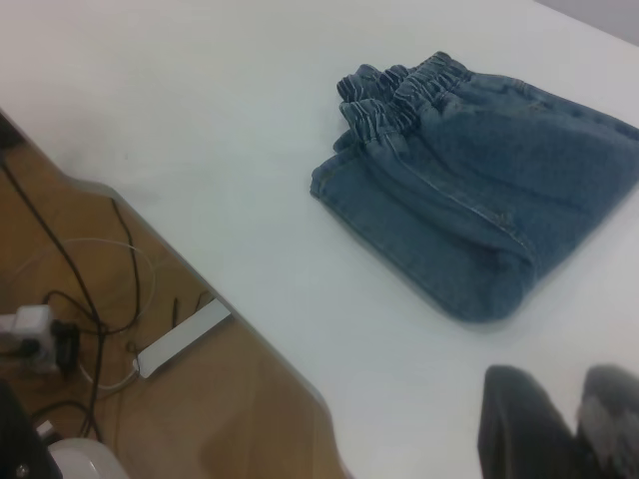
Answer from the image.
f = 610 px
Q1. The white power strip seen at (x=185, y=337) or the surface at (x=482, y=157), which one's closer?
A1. surface at (x=482, y=157)

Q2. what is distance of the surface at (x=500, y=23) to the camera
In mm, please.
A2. 766

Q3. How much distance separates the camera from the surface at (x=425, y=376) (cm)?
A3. 46.8

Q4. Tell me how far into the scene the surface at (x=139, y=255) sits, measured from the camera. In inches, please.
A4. 63.5

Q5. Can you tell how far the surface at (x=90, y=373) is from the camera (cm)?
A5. 141.3

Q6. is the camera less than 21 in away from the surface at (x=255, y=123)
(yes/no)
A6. No

